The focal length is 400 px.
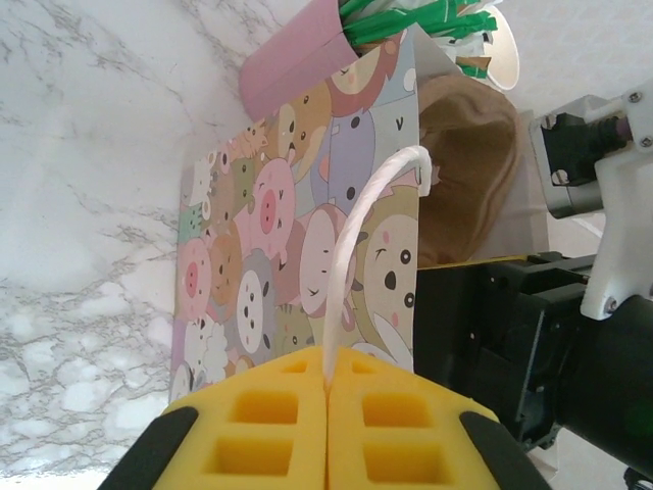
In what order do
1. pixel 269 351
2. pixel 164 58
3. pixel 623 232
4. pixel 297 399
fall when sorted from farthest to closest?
pixel 164 58 > pixel 269 351 > pixel 623 232 > pixel 297 399

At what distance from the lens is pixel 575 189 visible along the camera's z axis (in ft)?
0.45

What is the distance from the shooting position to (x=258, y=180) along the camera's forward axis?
0.832ft

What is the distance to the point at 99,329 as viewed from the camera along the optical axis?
12.36 inches

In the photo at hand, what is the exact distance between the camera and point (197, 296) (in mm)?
324

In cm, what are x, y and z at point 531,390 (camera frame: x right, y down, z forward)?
(6.6, 4.7, 12.7)

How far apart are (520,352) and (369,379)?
0.243 ft

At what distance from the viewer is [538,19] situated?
64.8 cm

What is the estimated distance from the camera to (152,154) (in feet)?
1.17

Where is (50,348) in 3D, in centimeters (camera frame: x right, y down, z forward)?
(-20.4, 7.8, 29.2)

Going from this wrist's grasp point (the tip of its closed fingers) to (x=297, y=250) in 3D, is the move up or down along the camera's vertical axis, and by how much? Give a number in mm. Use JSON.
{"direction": "up", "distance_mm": 26}

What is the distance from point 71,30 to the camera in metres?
0.32

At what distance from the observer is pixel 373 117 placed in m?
0.17

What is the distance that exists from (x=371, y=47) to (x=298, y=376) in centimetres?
29.0

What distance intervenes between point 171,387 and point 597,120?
0.35 metres

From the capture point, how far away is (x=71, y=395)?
29.8cm

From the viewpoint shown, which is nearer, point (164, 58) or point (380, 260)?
point (380, 260)

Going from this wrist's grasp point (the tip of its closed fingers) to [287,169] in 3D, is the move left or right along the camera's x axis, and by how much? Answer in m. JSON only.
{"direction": "left", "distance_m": 0.022}

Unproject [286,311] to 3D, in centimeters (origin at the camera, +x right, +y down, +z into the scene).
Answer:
(-2.1, 3.7, 21.5)

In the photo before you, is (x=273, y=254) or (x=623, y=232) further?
(x=273, y=254)

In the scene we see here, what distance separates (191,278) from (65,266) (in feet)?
0.31

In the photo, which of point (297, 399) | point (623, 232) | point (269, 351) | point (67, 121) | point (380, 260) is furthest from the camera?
point (67, 121)

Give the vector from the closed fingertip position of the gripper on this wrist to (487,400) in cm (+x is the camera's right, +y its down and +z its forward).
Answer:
(5.4, 2.4, 4.0)

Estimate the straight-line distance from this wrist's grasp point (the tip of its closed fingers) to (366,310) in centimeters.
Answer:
6.5

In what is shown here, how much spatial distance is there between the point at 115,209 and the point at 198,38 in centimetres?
19.4

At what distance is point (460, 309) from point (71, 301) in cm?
29.2

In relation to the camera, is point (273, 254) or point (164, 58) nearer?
point (273, 254)
